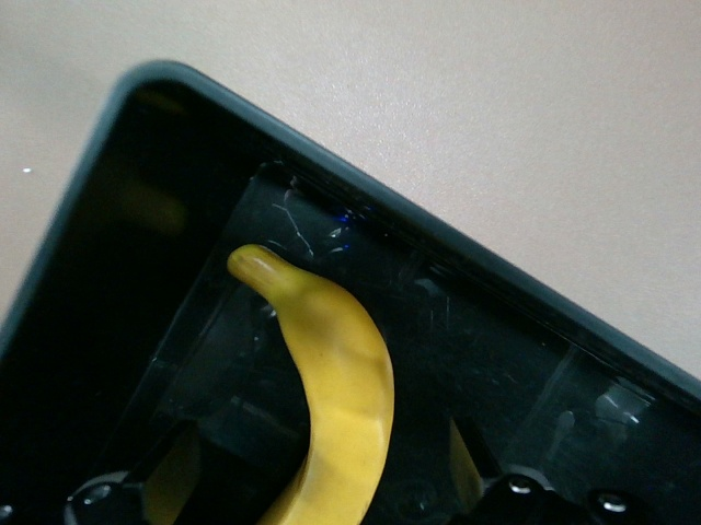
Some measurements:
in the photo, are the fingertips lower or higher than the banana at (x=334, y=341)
Lower.
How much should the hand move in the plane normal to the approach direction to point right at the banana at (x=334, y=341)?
Right: 0.1 in and up: 1.2 in.
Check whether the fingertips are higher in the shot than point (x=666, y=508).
Yes.
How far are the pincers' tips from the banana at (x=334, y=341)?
1.3 in.
